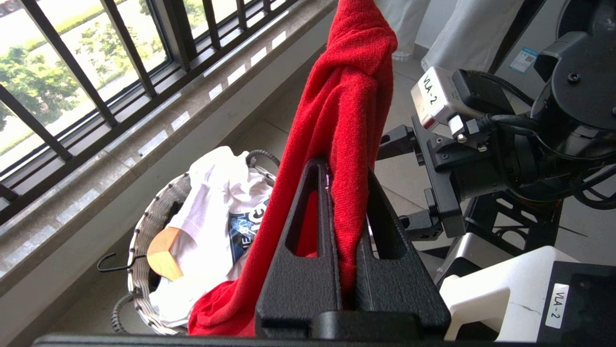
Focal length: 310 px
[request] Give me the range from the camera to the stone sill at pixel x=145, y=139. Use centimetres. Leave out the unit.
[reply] 84.4
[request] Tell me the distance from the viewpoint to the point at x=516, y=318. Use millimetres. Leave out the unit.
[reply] 292
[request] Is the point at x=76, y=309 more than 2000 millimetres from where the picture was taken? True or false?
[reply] False
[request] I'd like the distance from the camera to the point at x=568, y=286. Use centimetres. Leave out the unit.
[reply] 26.5
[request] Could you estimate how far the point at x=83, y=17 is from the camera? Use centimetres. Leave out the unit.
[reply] 64.4
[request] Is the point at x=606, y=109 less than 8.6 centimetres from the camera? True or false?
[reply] False
